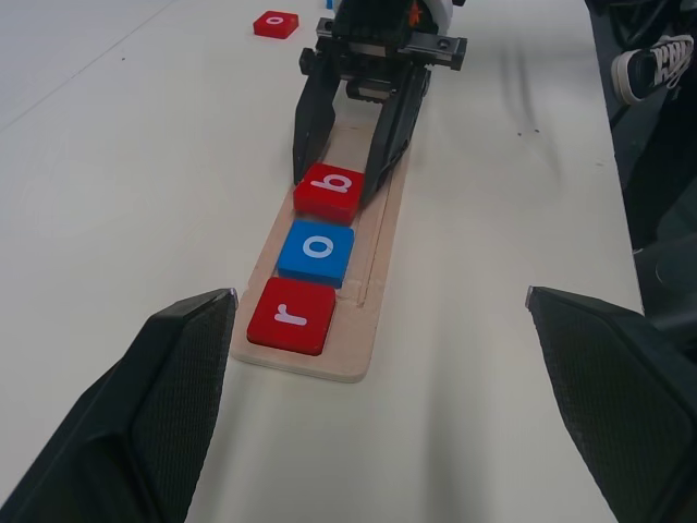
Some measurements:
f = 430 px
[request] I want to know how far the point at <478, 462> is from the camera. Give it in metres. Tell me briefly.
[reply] About 0.151 metres from the camera.
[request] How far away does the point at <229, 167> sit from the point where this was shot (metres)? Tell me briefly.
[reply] Close to 0.251 metres.
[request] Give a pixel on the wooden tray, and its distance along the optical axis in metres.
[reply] <377, 293>, 0.189 metres
